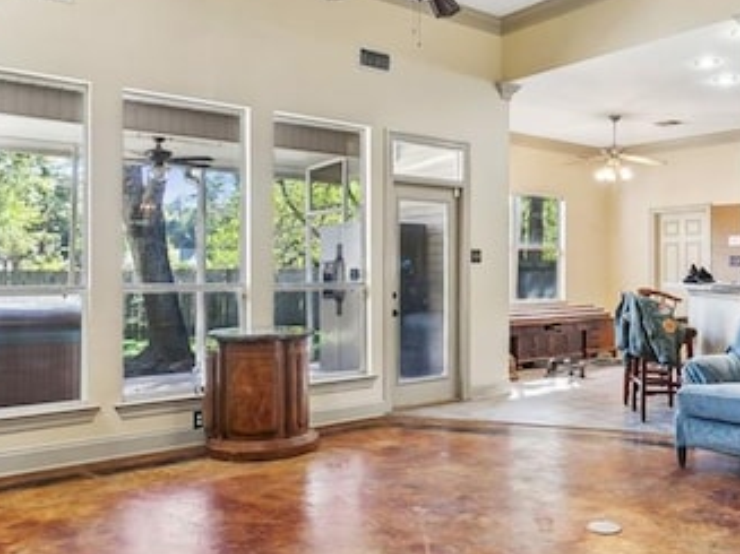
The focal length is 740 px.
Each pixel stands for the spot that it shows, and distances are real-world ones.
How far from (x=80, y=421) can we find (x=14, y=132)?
1.82 m

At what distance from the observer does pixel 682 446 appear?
440 cm

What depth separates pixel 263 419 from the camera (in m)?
5.04

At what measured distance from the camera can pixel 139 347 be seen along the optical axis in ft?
17.2

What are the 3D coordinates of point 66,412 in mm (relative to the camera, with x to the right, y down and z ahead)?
(-1814, 815, 4926)

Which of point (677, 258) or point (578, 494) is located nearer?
point (578, 494)

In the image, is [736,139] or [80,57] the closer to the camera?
[80,57]

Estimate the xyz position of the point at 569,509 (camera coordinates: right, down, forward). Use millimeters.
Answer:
(1017, 1175, 3721)

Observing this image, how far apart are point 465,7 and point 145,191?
10.6 ft

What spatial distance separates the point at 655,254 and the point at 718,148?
1805mm

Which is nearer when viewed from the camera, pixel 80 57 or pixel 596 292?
pixel 80 57

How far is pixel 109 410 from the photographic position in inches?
200

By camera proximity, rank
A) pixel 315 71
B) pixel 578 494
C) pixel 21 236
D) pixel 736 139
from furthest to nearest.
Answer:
pixel 736 139 > pixel 315 71 > pixel 21 236 > pixel 578 494

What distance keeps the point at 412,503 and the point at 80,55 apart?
134 inches

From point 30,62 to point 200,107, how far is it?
108 centimetres

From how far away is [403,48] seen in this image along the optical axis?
626 cm

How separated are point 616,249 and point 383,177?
20.3 feet

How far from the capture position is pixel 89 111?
4945 mm

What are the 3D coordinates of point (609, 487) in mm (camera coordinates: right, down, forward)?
(1347, 1172, 4065)

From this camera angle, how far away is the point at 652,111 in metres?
8.27

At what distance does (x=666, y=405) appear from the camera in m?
6.31

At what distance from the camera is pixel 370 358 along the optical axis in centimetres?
622

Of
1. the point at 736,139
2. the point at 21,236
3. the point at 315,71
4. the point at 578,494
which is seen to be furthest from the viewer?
the point at 736,139
